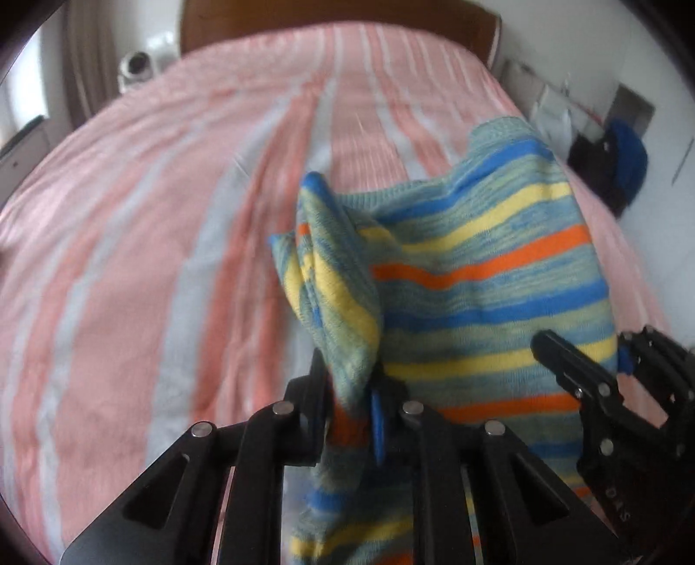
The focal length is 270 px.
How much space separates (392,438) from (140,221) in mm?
236

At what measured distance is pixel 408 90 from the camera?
566mm

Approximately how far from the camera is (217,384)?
0.121 meters

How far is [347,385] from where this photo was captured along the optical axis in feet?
0.313

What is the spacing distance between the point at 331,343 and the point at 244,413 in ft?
0.197

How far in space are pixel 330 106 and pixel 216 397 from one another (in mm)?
447

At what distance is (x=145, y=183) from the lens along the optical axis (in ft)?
0.670

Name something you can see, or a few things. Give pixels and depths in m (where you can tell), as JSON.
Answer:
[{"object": "pink-and-white striped bed", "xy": [152, 244], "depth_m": 0.163}, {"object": "striped knit garment", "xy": [478, 278]}]

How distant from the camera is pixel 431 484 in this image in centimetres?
4.9

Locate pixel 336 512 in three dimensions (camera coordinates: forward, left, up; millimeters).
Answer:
(85, 4, -96)

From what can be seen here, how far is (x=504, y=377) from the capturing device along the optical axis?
12.3 centimetres

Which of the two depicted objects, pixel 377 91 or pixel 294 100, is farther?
pixel 377 91

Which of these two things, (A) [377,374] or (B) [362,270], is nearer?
(A) [377,374]

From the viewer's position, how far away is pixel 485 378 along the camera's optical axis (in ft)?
0.411

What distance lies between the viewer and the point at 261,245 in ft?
0.575

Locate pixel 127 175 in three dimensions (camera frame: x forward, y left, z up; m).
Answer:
(0.212, 0.251, 0.129)

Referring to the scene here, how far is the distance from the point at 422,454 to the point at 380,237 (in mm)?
136

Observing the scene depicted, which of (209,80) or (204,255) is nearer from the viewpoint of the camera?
(204,255)
